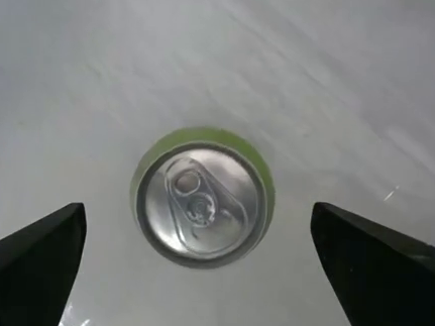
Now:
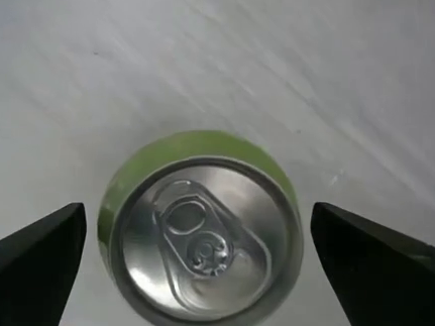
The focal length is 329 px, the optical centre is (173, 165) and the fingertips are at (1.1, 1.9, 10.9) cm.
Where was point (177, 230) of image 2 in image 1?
[180, 192]
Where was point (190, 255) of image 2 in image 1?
[189, 210]
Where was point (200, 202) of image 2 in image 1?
[197, 173]
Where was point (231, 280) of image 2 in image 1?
[219, 230]
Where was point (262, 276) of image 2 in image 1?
[241, 229]
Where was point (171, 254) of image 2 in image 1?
[176, 208]
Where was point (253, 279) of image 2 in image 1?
[235, 231]
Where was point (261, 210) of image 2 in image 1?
[241, 182]
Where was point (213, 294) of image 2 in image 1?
[206, 239]
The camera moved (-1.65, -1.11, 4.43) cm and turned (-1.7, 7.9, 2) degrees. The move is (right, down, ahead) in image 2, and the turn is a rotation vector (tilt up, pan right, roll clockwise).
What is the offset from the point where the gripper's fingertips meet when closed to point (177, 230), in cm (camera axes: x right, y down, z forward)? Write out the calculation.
Same point in image 1: (180, 192)
Lens distortion: small
Without the rotation = (180, 192) rotated by (1.7, -7.9, -2) degrees = (135, 183)
Parallax in y = 183 - 230 = -47 px
Pixels from centre = 183 - 165 = 18 px
Depth = (focal length * move down - pixels from centre * move ahead) / parallax = (329 * (-1.11) - 18 * 4.43) / (-47) = (-365.19 - 79.74) / (-47) = -444.93 / (-47) = 9.5 cm
Right of the camera = (x - centre x) * depth / focal length = (177 - 173) * 9.5 / 329 = 0.1 cm
Down from the camera = (y - centre y) * depth / focal length = (230 - 165) * 9.5 / 329 = 1.9 cm
Offset = (right, down, depth) - fingertips = (0.1, 1.9, 9.5) - (1.1, 1.9, 10.9) = (-1.0, 0.0, -1.4) cm
Between the fingers? yes
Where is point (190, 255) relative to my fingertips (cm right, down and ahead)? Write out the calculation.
Same point in image 1: (189, 210)
Lens distortion: small
Without the rotation = (189, 210) rotated by (1.7, -7.9, -2) degrees = (145, 200)
Parallax in y = 200 - 255 = -55 px
Pixels from centre = 200 - 165 = 35 px
Depth = (focal length * move down - pixels from centre * move ahead) / parallax = (329 * (-1.11) - 35 * 4.43) / (-55) = (-365.19 - 155.05) / (-55) = -520.24 / (-55) = 9.5 cm
Right of the camera = (x - centre x) * depth / focal length = (190 - 173) * 9.5 / 329 = 0.5 cm
Down from the camera = (y - centre y) * depth / focal length = (255 - 165) * 9.5 / 329 = 2.6 cm
Offset = (right, down, depth) - fingertips = (0.5, 2.6, 9.5) - (1.1, 1.9, 10.9) = (-0.6, 0.7, -1.4) cm
Between the fingers? yes
